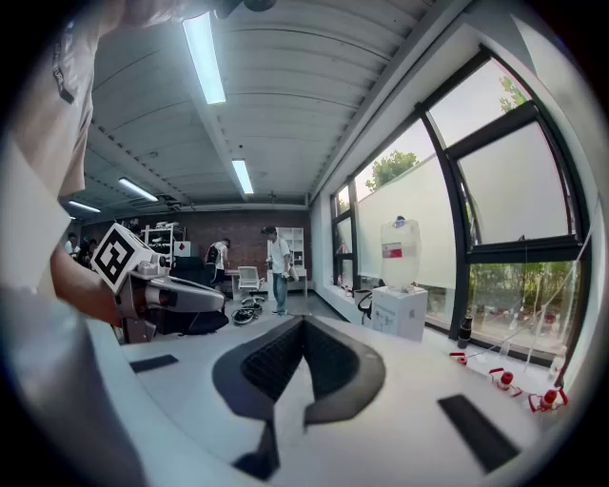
* **closest between the surface at (272, 130) and the surface at (195, 174):** the surface at (272, 130)
* **the surface at (359, 223) distance from viewpoint:** 2.5 m
* **lens-to-surface at (243, 197) distance:** 3.7 m
